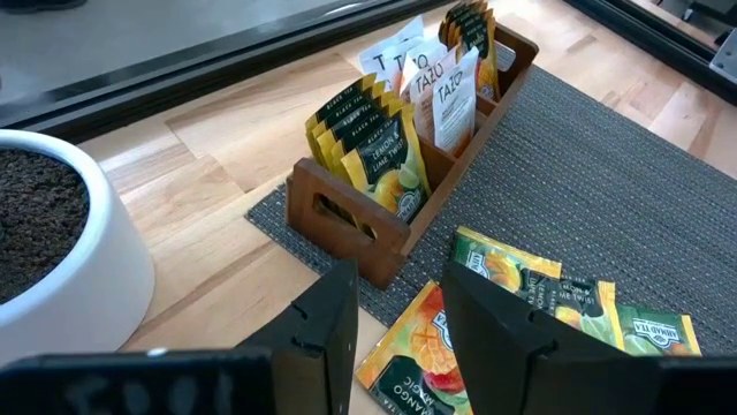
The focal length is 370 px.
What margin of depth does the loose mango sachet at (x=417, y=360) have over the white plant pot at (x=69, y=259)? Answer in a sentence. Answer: The loose mango sachet at (x=417, y=360) is 7.5 cm farther back.
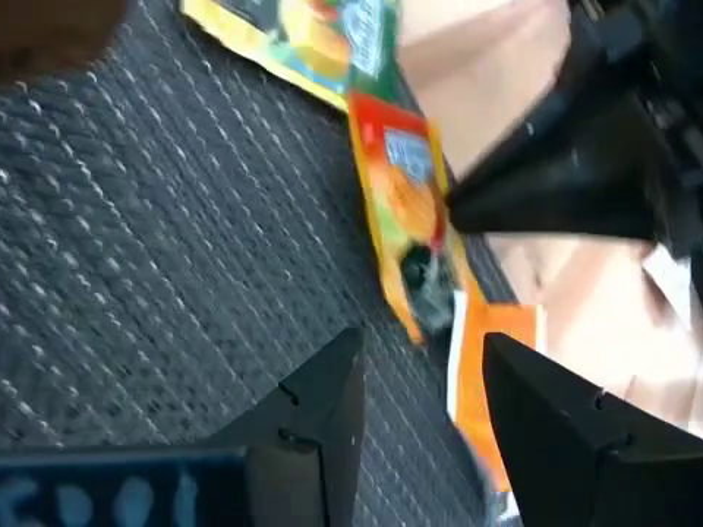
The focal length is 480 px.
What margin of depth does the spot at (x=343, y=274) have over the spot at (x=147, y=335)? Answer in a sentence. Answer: The spot at (x=343, y=274) is 3.8 cm farther back.
